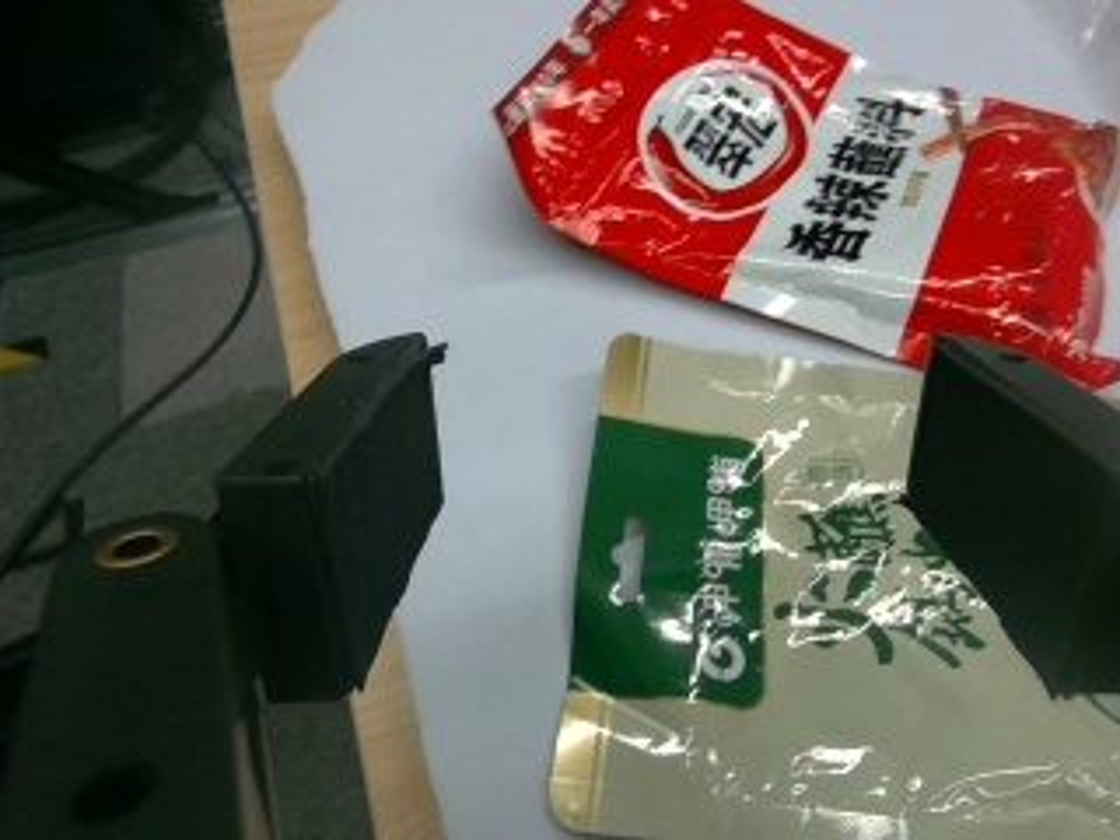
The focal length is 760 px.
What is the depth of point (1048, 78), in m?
0.333
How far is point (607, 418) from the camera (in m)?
0.212
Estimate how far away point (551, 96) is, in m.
0.272
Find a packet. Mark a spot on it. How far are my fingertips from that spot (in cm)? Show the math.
Where the fingertips would meet: pixel (663, 387), depth ≈ 10.8 cm
Packet: pixel (848, 201), depth ≈ 27.2 cm
Ahead = object depth - fingertip depth = 27.2 - 10.8 = 16.4 cm
Right of the fingertips ≈ 7.4 cm
Down from the fingertips ≈ -7.4 cm
Distance = √(ahead² + right² + down²) = √(16.4² + 7.4² + (-7.4)²) = 19.5 cm
